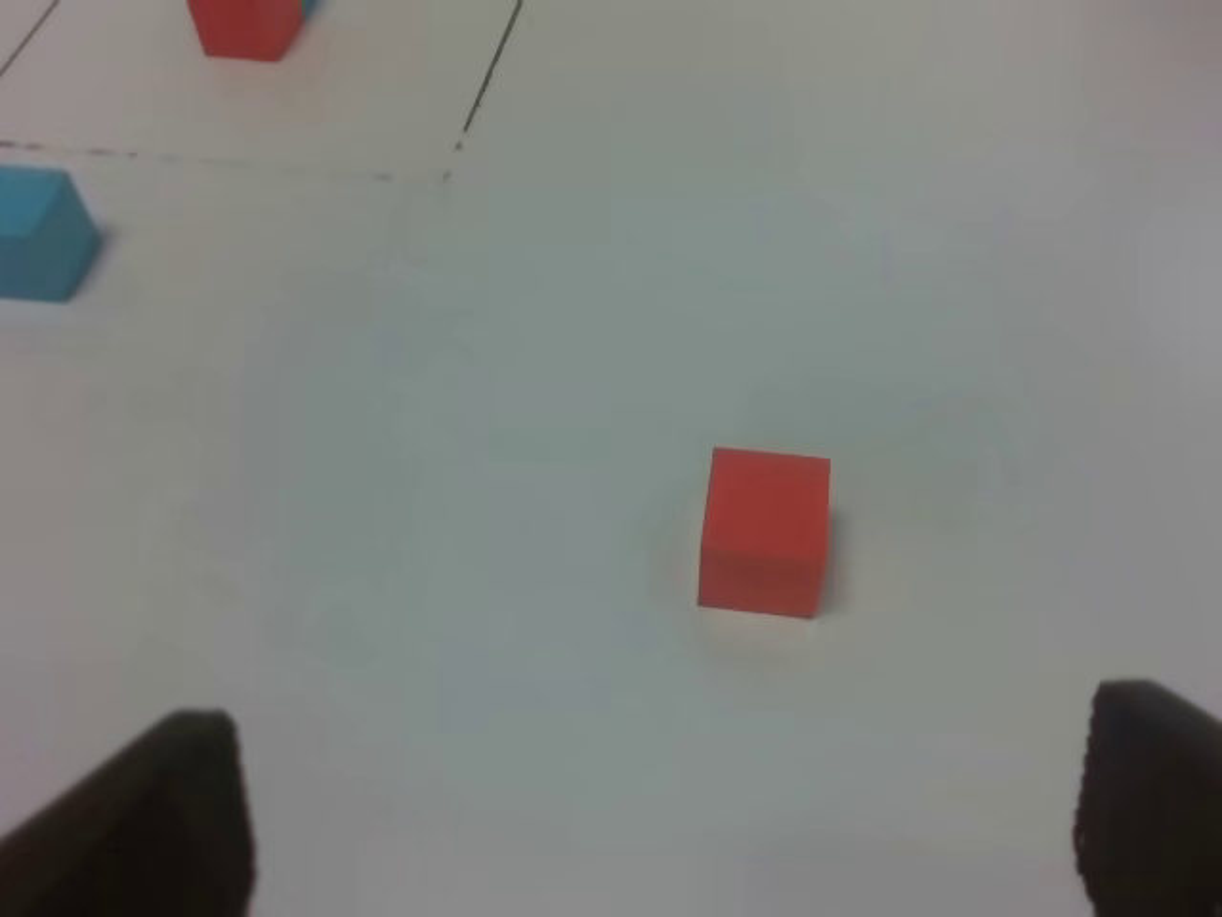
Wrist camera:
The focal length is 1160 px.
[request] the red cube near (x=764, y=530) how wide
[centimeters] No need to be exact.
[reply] Approx. 4 cm.
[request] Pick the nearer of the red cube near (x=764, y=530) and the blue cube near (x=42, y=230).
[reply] The red cube.
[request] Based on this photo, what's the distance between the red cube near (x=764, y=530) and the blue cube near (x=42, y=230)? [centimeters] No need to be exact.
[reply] Approx. 33 cm.
